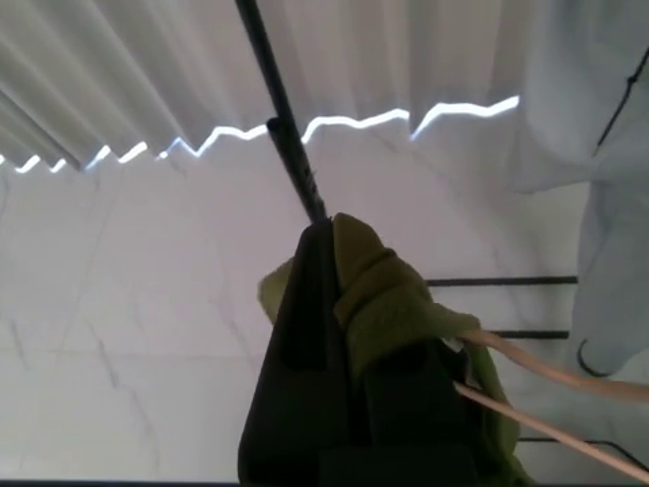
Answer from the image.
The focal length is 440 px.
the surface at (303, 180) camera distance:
69 cm.
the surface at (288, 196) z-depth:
145 cm.
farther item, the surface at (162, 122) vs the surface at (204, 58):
The surface at (162, 122).
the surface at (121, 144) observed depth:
164 cm.
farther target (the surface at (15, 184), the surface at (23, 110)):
The surface at (15, 184).
